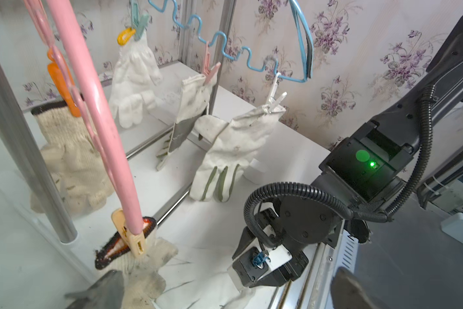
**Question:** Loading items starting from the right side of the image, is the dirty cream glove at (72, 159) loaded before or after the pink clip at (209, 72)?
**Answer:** after

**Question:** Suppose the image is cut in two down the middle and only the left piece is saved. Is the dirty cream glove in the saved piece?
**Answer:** yes

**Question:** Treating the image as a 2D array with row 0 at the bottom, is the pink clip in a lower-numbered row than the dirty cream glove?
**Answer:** no

